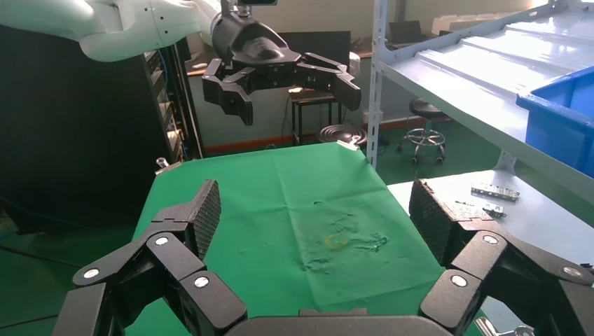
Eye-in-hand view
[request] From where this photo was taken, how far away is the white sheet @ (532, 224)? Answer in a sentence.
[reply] It's 0.690 m away.
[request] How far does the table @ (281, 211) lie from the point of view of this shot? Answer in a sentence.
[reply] It's 0.666 m away.
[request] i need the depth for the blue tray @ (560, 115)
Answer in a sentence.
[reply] That's 0.291 m.
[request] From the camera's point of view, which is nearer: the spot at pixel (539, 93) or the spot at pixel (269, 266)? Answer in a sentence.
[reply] That's the spot at pixel (539, 93).
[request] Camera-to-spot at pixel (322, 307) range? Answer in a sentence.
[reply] Its depth is about 0.465 m.
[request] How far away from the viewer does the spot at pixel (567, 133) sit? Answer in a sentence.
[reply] I'd say 0.293 m.
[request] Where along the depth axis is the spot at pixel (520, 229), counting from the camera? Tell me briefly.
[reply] About 0.677 m.
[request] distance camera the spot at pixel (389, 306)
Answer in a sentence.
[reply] The spot at pixel (389, 306) sits about 0.461 m away.
